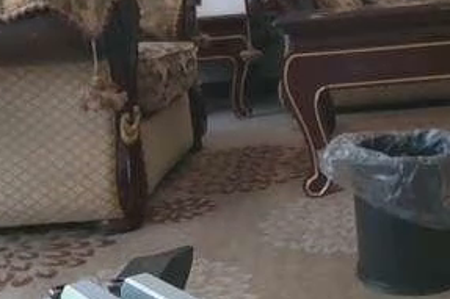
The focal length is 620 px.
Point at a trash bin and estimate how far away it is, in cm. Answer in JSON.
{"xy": [408, 179], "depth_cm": 111.9}
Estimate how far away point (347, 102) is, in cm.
286.4
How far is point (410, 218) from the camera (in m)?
1.142
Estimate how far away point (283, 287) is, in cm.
126.2
